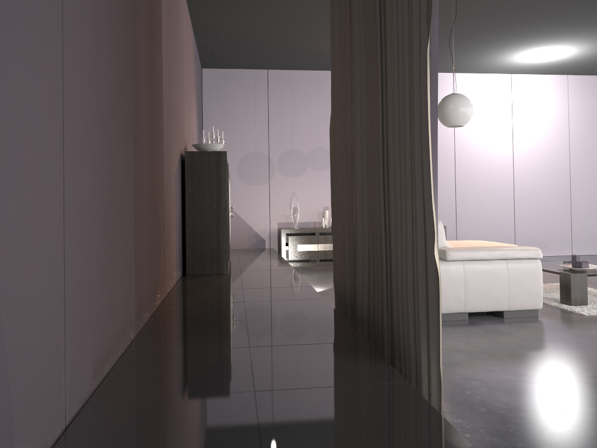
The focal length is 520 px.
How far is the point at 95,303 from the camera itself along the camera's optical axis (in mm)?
1681

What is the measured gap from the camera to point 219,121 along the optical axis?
7.86m

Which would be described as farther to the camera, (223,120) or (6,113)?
(223,120)

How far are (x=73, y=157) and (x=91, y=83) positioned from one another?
1.08 feet

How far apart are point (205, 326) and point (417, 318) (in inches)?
41.0

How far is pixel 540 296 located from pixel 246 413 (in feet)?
10.5

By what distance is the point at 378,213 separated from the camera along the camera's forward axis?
100 inches

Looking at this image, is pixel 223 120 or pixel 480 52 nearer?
pixel 480 52

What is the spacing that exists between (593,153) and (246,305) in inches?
307

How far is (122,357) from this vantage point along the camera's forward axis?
6.59ft

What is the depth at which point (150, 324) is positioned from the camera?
2568 mm

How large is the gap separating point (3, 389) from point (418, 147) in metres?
1.52

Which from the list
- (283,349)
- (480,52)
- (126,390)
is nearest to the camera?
(126,390)

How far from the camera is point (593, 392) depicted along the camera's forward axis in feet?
7.80

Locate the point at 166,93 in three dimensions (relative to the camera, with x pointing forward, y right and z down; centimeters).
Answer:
(357, -91, -72)

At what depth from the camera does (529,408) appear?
7.21 ft

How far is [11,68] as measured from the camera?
1062 mm

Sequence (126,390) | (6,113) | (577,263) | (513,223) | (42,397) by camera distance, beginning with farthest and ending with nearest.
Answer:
(513,223), (577,263), (126,390), (42,397), (6,113)

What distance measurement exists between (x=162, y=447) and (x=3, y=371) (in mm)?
431

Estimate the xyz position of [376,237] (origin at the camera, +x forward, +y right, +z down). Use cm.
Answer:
(259, 39, 20)

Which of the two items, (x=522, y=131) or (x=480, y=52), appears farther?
(x=522, y=131)

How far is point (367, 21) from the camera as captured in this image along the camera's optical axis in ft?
8.92

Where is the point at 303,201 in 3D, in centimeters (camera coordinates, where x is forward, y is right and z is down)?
(800, 8, 5)
